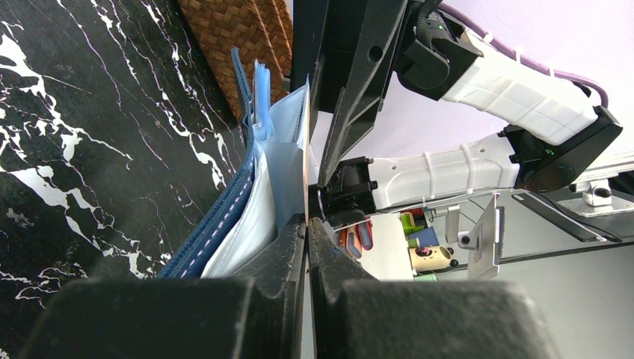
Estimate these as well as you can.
which farther the surface at 113,60 vs the surface at 265,209: the surface at 113,60
measured depth of the card holder at 213,228: 4.3 inches
distance from camera to the surface at 575,251: 110.4 inches
closer: the surface at 451,45 or the surface at 122,193: the surface at 122,193
the surface at 70,54 distance from viewpoint: 8.0 inches
